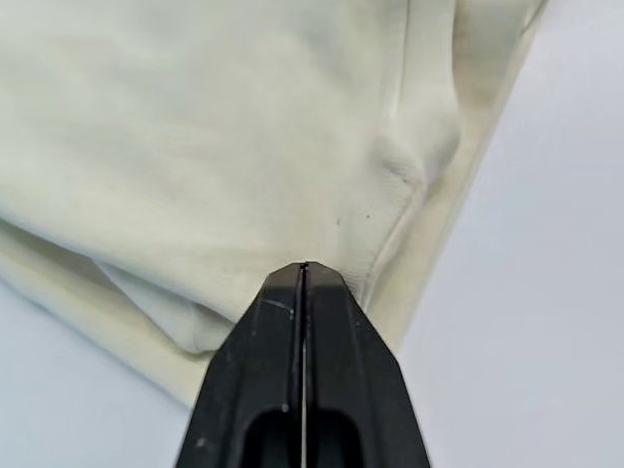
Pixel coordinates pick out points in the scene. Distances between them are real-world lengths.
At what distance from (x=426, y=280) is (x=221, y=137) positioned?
3.36 inches

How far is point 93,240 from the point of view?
0.103 metres

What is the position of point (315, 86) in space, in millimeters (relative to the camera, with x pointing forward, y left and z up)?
(114, -1, 52)

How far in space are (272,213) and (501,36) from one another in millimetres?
102

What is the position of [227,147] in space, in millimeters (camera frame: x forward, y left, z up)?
(113, 30, 31)

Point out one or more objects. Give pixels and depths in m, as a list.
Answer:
- T-shirt (186,109): 0.117 m

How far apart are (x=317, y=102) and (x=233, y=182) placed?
4.1 centimetres

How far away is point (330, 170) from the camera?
105mm

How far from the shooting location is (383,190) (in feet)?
0.318

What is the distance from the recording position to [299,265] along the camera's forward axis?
85 millimetres

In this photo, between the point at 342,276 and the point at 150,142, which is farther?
the point at 150,142

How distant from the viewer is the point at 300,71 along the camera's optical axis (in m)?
0.115

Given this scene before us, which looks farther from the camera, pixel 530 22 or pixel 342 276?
pixel 530 22

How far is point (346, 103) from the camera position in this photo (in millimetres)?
110

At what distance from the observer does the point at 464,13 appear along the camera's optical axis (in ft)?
0.374

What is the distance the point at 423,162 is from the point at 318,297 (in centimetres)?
5.5

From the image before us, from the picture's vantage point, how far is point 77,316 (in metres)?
0.105
